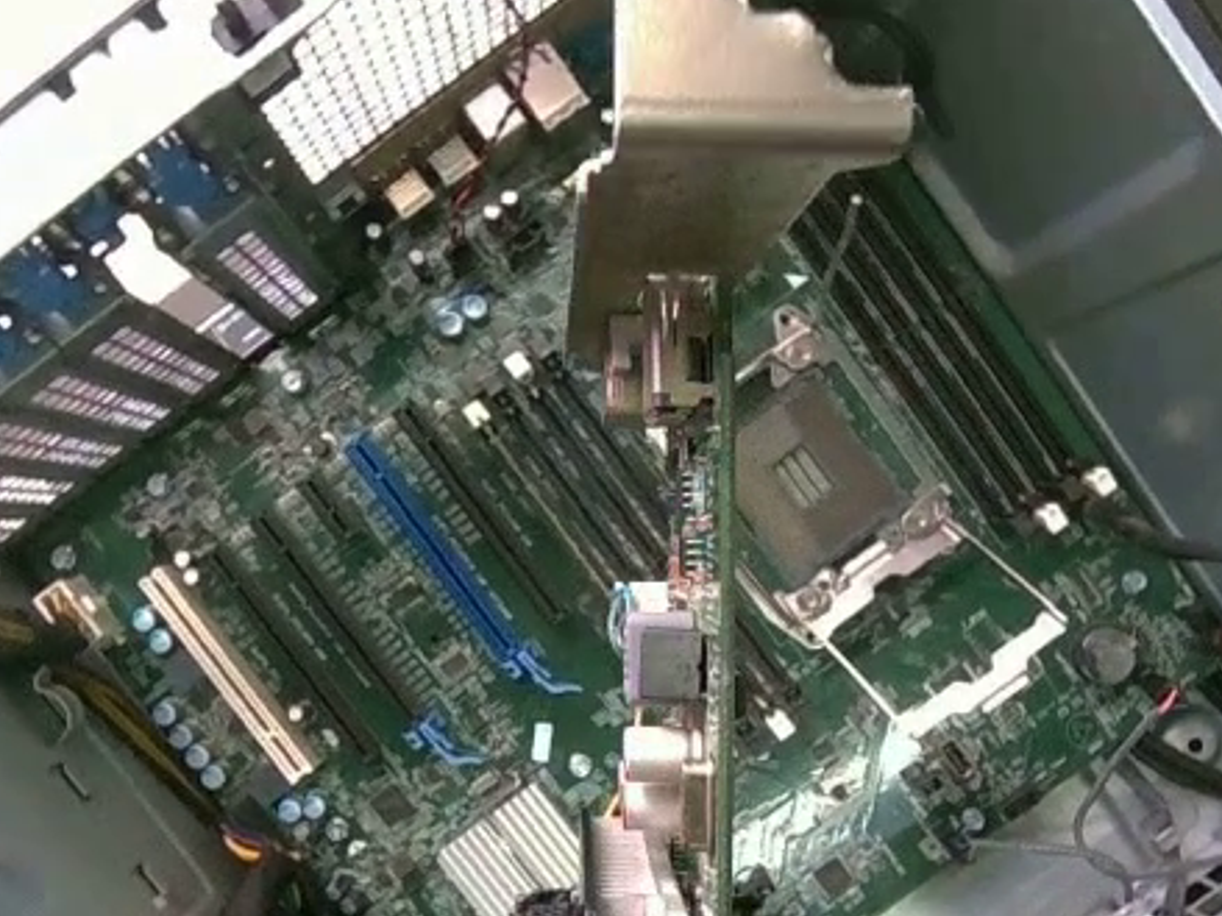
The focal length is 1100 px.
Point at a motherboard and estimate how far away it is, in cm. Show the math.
Location: (360, 577)
Edge pixels: (371, 244), (881, 911)
Size in pixels = √((881 − 371)² + (911 − 244)²) = 840 px
Real size ≈ 29.2 cm
Distance = focal length × real size / size in pixels = 1100 × 29.2 / 840 = 38.2 cm
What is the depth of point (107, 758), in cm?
35.4
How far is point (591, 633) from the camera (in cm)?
37.9
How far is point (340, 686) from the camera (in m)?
0.381
